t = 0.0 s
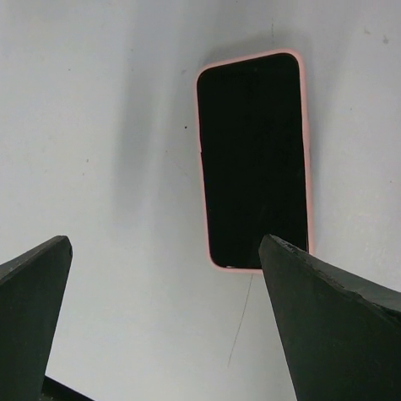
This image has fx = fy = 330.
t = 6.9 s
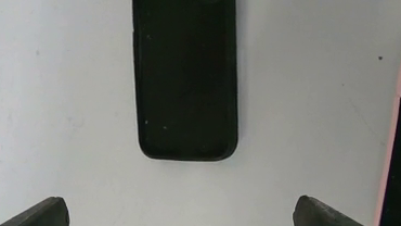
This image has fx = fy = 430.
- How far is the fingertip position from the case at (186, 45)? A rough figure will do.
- 17 centimetres.
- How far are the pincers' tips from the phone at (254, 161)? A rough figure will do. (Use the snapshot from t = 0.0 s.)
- 11 centimetres.
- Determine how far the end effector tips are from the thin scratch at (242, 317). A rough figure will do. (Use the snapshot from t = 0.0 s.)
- 15 centimetres.
